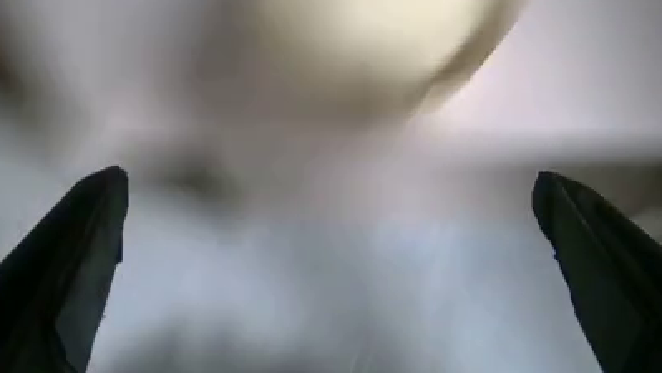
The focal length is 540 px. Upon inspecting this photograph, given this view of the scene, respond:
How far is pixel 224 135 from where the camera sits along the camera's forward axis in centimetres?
33.9

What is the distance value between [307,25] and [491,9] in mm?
108

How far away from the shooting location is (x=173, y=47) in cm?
34.9

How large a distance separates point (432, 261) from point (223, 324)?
0.280m

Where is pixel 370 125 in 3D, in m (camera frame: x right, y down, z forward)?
(0.023, -0.036, 0.320)

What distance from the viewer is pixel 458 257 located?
654 mm

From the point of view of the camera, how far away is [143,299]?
718mm

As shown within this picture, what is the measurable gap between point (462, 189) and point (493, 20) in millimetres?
277

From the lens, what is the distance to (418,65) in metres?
0.320

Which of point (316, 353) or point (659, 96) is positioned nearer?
point (659, 96)

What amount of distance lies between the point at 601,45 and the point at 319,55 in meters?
0.155

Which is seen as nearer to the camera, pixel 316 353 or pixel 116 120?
pixel 116 120

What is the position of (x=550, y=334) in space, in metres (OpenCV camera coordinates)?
(0.248, 0.168, 0.627)

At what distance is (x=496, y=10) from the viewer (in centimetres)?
31.5

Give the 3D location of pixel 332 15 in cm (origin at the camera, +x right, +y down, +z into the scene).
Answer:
(0.1, -10.5, 33.4)

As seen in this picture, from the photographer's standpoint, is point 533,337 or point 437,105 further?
point 533,337

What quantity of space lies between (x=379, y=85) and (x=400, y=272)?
0.381 meters

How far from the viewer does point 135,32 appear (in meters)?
0.352

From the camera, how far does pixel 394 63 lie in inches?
12.73

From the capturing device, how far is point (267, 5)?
341 millimetres

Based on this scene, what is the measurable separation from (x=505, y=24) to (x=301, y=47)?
119mm
